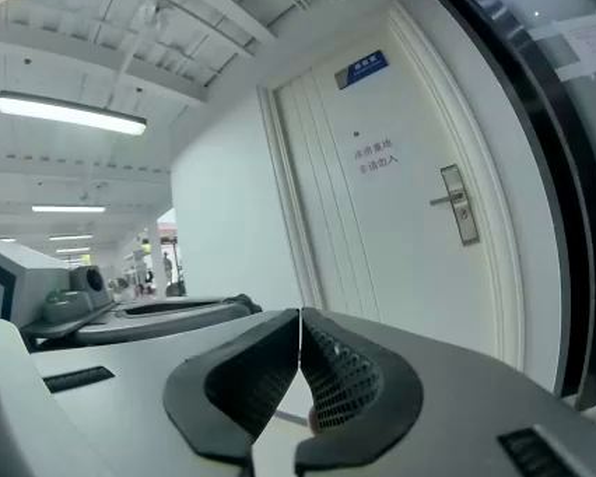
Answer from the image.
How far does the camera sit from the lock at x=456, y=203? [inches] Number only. 28.2
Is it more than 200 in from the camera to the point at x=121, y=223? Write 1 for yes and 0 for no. 0
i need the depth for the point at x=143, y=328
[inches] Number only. 3.8
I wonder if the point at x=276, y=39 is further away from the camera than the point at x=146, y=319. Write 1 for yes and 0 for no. 1
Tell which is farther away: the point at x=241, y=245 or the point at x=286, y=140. point at x=241, y=245
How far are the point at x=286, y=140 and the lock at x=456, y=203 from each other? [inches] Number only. 35.8
